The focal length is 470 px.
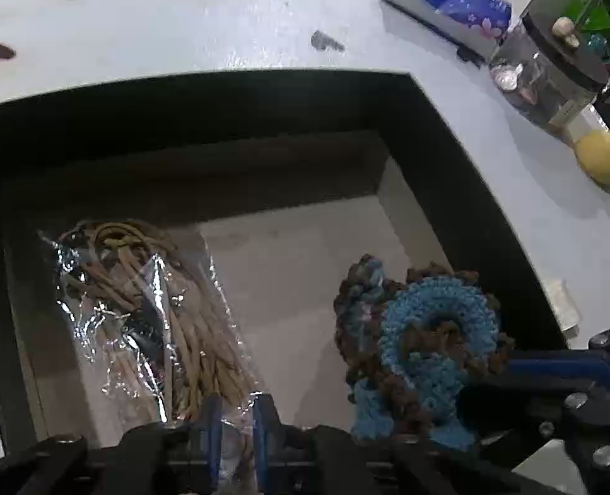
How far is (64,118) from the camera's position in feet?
0.52

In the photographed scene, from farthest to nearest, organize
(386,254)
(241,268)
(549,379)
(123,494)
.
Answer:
(386,254), (241,268), (549,379), (123,494)

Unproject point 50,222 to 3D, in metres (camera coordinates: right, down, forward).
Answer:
(-0.111, -0.013, 0.186)

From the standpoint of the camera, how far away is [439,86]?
1.197ft

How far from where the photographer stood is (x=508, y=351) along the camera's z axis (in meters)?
0.16

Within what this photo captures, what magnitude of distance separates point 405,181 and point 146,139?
13.3 cm

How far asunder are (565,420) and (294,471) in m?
0.08

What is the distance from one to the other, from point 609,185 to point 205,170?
1.337ft

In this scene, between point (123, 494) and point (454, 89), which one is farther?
point (454, 89)

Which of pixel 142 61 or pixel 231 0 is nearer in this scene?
pixel 142 61

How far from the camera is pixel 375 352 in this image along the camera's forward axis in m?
0.17

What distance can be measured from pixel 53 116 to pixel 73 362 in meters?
0.10

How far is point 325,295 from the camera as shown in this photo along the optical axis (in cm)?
22.3

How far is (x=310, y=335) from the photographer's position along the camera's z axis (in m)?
0.21

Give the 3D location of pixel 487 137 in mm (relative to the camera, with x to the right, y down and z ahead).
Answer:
(148, -90, 352)

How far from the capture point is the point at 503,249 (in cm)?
19.7

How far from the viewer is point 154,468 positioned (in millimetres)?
79
